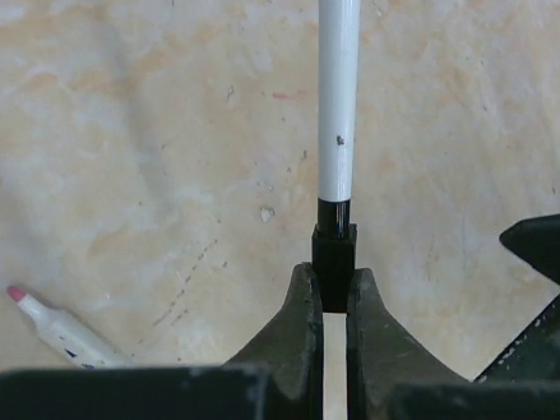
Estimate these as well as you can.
the spot at pixel (x=313, y=322) vs the spot at pixel (x=73, y=150) nearer ... The spot at pixel (x=313, y=322)
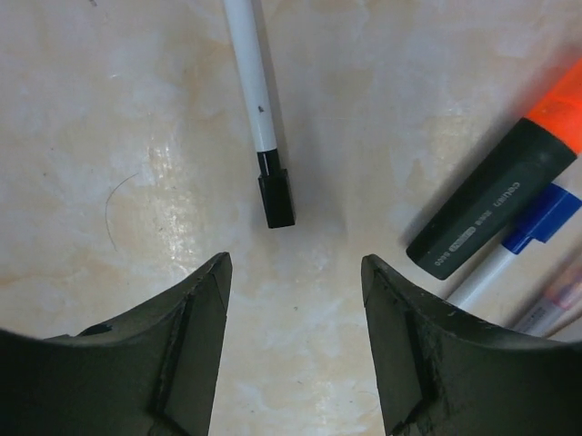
the spot at pixel (x=207, y=279) vs the spot at pixel (x=137, y=205) nearer ... The spot at pixel (x=207, y=279)
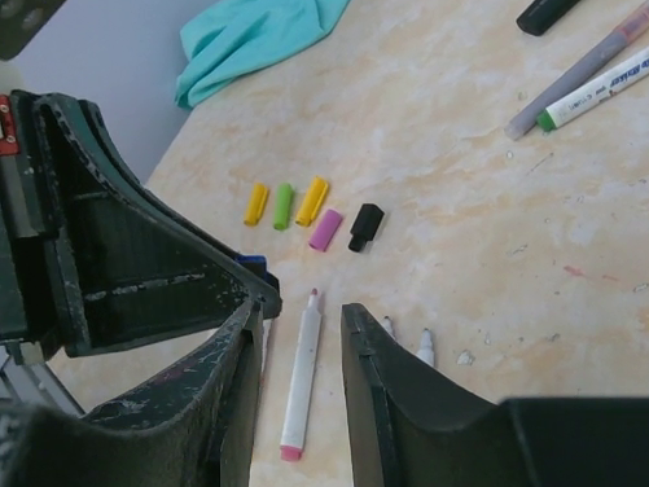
the spot at pixel (x=71, y=325) vs the spot at pixel (x=284, y=222) nearer ... The spot at pixel (x=71, y=325)
